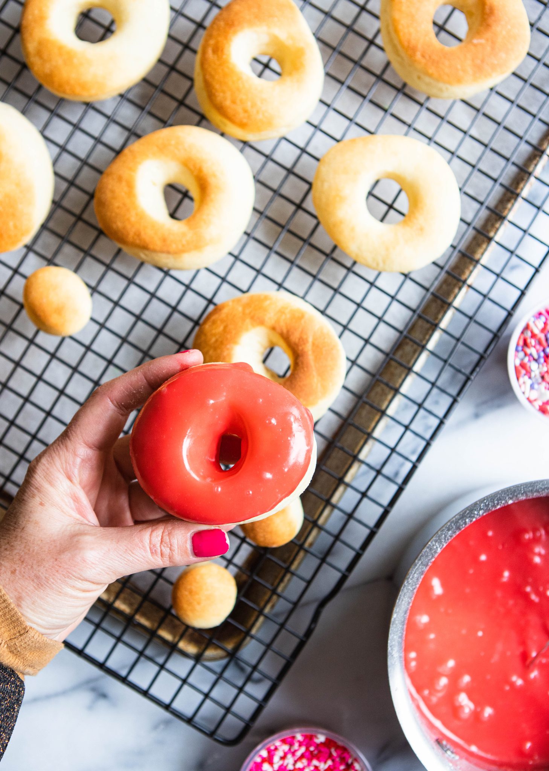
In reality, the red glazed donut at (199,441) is 7 centimeters wide.
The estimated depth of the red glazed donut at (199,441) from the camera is 34 centimeters.
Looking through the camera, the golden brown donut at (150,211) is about 49 centimeters away.
